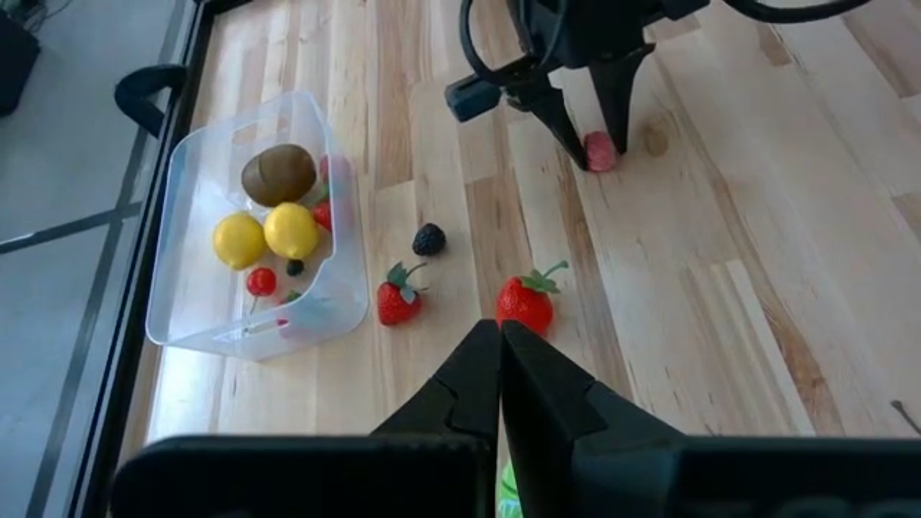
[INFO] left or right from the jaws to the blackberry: left
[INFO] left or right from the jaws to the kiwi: left
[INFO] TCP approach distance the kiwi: 11.6 in
